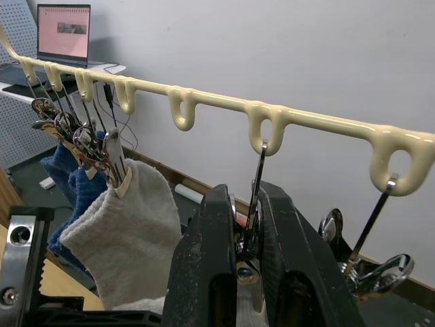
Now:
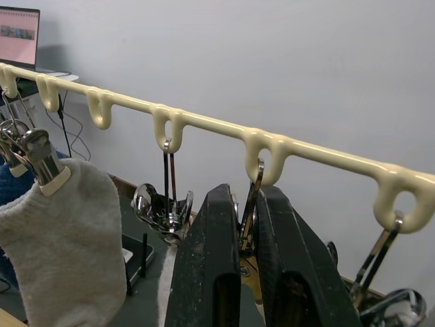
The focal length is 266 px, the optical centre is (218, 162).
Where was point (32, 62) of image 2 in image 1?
[85, 55]
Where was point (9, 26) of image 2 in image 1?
[64, 23]
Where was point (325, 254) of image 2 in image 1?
on the gripper
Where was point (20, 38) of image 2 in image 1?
[73, 33]
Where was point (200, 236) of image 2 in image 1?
on the gripper
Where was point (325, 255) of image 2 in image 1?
on the gripper
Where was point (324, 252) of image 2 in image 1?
on the gripper
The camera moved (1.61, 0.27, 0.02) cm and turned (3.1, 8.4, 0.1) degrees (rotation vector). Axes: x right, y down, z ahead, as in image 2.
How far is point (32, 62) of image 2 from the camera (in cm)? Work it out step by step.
Match in image 1: (85, 55)
Lens distortion: small
Without the rotation = (85, 55) rotated by (-3.1, -8.4, -0.1) degrees = (35, 63)
Disparity in x = 35 - 32 = 3 px, too small to triangulate
Estimated depth ≈ 101.3 cm
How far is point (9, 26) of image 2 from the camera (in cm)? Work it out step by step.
Match in image 1: (64, 23)
Lens distortion: small
Without the rotation = (64, 23) rotated by (-3.1, -8.4, -0.1) degrees = (12, 28)
Disparity in x = 12 - 9 = 3 px, too small to triangulate
Estimated depth ≈ 103.2 cm
